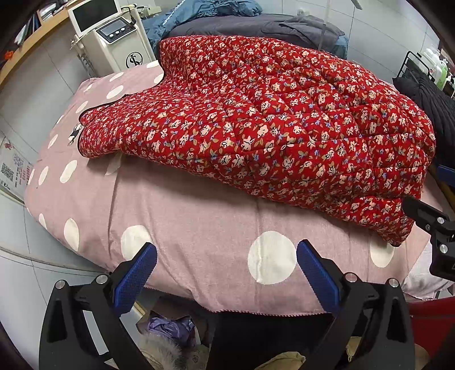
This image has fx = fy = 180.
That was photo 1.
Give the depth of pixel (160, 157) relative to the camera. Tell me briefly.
About 9.4 in.

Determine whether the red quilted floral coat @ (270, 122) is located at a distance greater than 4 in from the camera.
yes

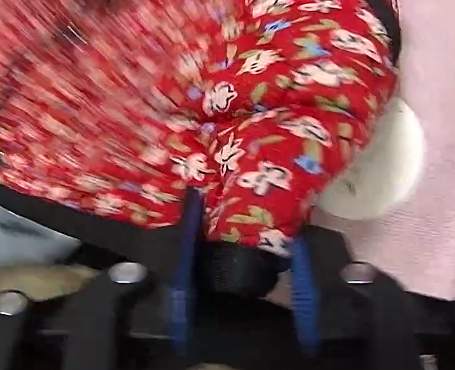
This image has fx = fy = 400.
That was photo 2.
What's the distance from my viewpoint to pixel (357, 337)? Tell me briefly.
2.7 in from the camera.

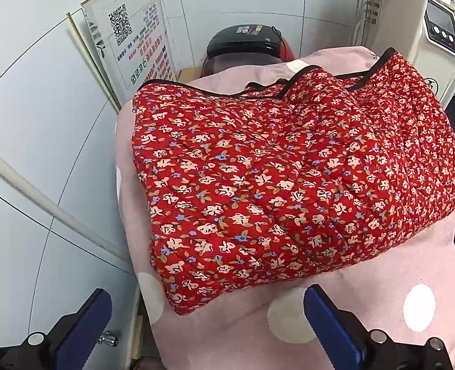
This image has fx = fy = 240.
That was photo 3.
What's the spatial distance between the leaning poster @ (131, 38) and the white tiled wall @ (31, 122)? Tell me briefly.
Around 19.7 in.

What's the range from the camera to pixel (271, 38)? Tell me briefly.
Roughly 35.2 in.

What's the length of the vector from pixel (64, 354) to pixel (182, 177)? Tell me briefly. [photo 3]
My estimate is 7.1 in.

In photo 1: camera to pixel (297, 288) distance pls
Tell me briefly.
I'd estimate 8.4 in.

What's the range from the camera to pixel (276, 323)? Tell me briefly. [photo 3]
Close to 9.4 in.

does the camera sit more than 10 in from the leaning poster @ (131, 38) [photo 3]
yes

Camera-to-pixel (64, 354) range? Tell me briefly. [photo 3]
1.9 in or so.

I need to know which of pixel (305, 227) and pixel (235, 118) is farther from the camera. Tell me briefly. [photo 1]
Pixel (305, 227) is farther.

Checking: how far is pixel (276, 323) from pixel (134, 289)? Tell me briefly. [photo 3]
It's about 30.2 in.

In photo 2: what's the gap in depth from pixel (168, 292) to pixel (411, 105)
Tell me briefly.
About 4.1 in.

